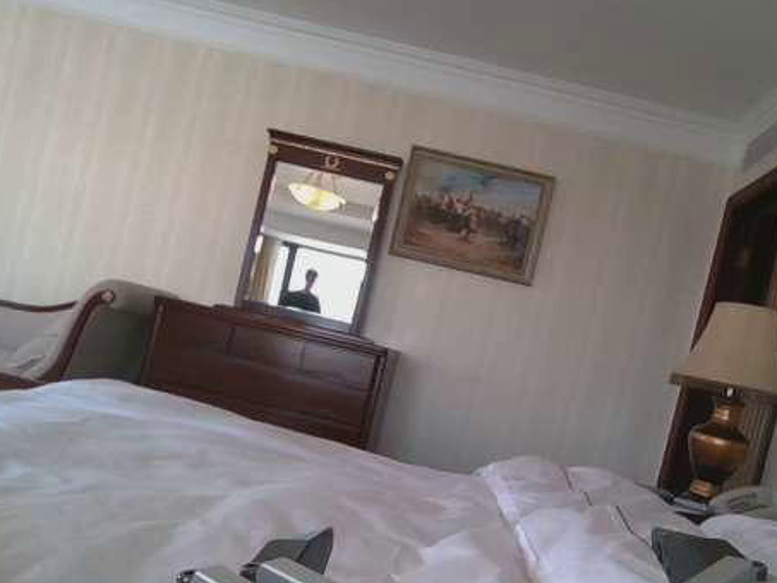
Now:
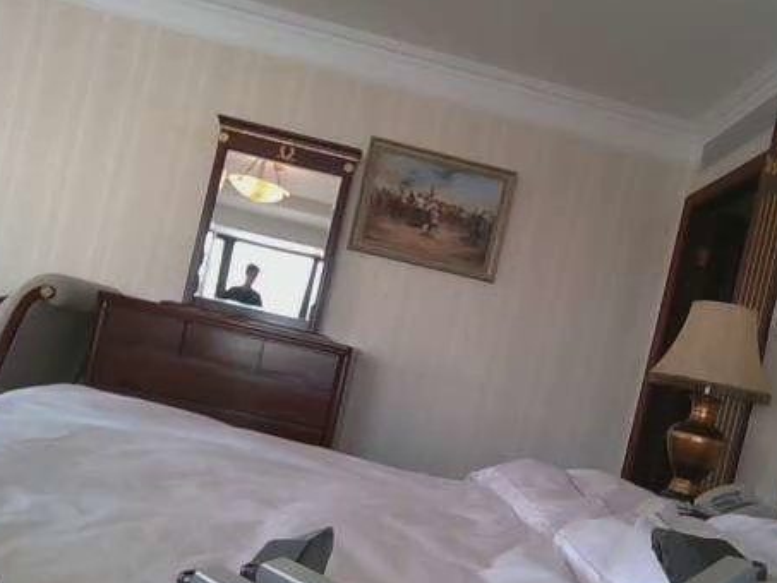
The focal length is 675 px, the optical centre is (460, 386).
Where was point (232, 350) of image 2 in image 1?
[275, 351]
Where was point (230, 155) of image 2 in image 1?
[279, 166]
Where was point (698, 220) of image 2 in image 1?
[740, 221]
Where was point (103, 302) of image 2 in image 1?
[159, 306]
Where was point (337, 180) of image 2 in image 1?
[379, 188]
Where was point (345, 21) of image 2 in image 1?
[387, 35]
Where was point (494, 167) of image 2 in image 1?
[533, 172]
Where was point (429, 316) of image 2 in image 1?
[467, 319]
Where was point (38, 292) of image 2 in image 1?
[100, 296]
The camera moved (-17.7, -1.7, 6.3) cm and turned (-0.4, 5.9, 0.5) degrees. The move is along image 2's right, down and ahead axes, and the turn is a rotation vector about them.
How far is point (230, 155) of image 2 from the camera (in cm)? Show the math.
In image 1: (279, 166)
Lens distortion: small
Without the rotation = (279, 166) rotated by (0.4, -5.9, -0.5) degrees = (200, 155)
Shift in x = 200 - 230 = -30 px
Pixels from centre = 200 - 460 = -260 px
Depth = (focal length * move right - pixels from centre * move ahead) / shift = (675 * (-17.7) - (-260) * 6.3) / (-30) = (-11947.5 - (-1638)) / (-30) = -10309.5 / (-30) = 343.6 cm
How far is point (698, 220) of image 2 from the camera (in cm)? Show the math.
In image 1: (740, 221)
Lens distortion: small
Without the rotation = (740, 221) rotated by (0.4, -5.9, -0.5) degrees = (661, 220)
Shift in x = 661 - 698 = -37 px
Pixels from centre = 661 - 460 = 201 px
Depth = (focal length * move right - pixels from centre * move ahead) / shift = (675 * (-17.7) - 201 * 6.3) / (-37) = (-11947.5 - 1266.3) / (-37) = -13213.8 / (-37) = 357.1 cm
